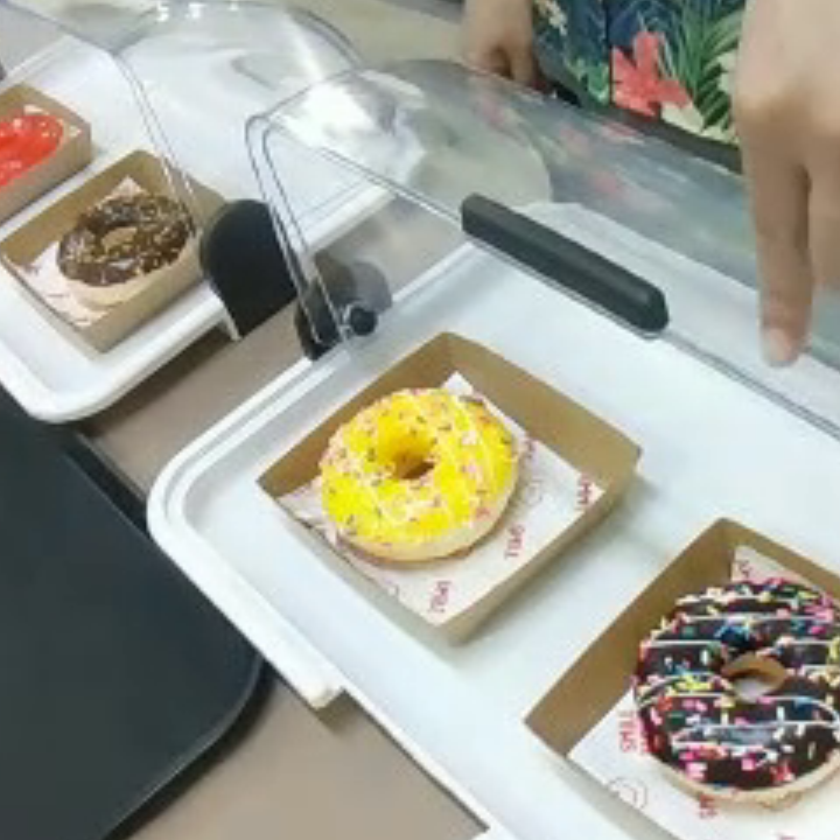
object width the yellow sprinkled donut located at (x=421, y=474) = 3 in.
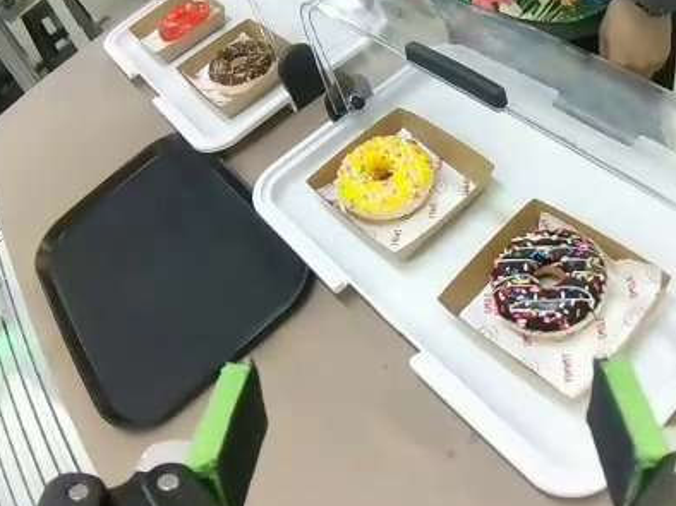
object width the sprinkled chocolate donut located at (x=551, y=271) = 3 in.
